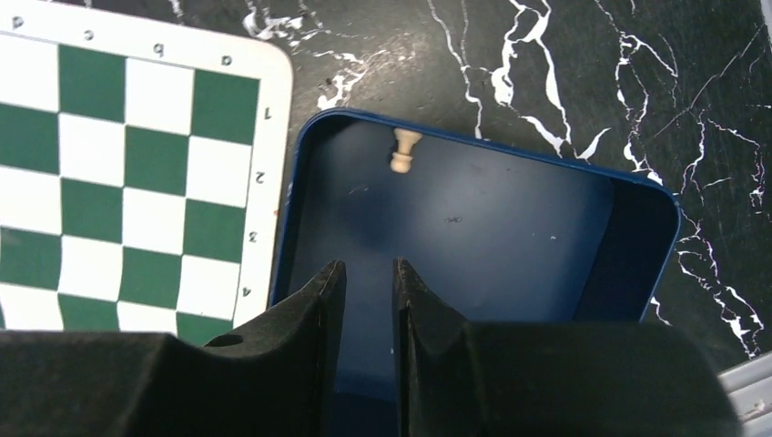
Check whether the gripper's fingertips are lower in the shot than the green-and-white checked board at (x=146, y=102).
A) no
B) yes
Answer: B)
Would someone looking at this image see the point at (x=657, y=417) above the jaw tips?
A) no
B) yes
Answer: A)
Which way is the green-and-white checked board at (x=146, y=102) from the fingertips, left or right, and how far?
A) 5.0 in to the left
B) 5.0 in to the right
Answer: A)
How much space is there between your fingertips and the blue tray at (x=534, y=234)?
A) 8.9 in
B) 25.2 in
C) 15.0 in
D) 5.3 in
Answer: D)
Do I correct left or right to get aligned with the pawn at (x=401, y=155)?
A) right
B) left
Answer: A)
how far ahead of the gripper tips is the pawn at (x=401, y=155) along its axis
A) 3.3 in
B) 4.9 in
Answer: A)
